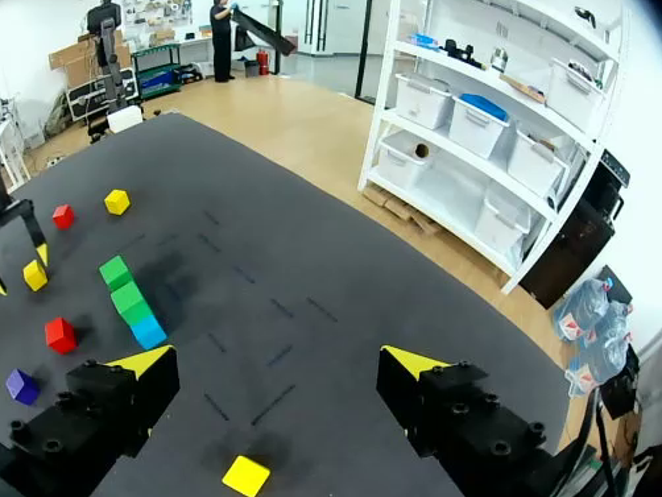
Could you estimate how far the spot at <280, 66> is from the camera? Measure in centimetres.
About 351.3 cm.

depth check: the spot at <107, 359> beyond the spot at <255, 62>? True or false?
False.

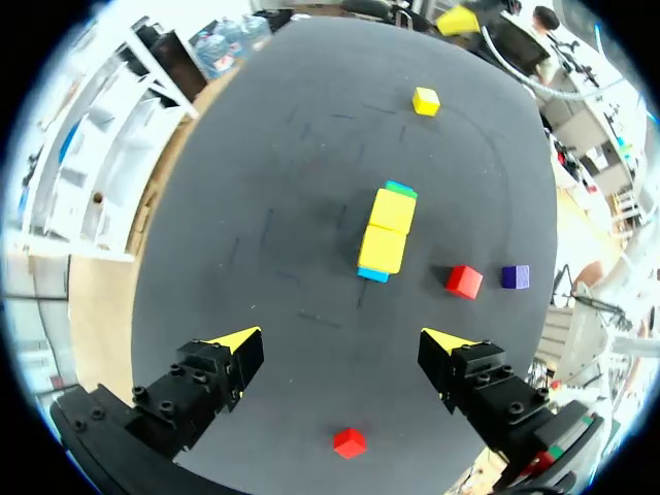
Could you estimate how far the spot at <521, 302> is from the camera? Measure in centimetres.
About 23.4 cm.

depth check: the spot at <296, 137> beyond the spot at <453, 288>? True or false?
True.

